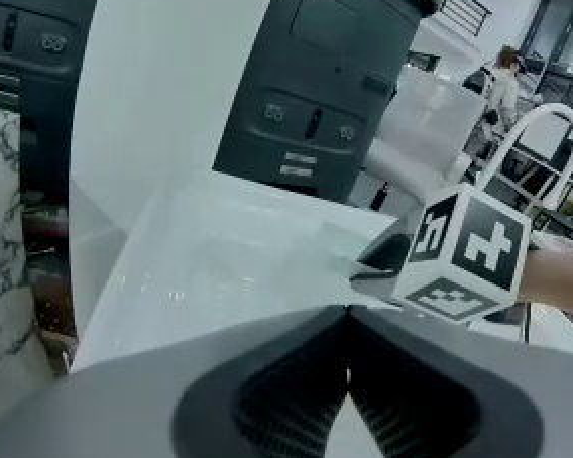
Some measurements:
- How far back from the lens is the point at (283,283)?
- 0.378 m
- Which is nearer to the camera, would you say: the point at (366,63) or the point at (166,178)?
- The point at (166,178)
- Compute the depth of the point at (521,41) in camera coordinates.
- 4.254 m
